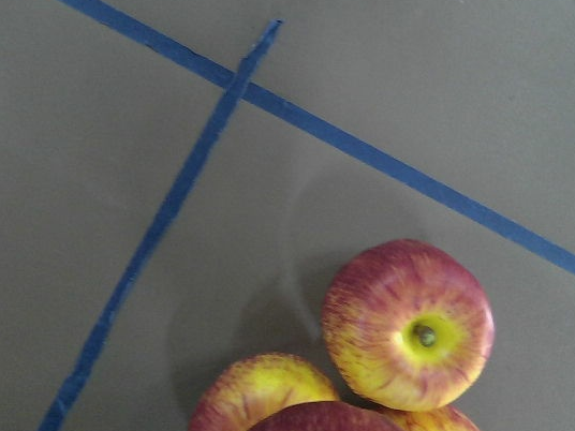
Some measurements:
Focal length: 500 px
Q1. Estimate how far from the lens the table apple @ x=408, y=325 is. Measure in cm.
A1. 20.0 centimetres.

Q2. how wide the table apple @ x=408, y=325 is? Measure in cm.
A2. 6.8 centimetres.

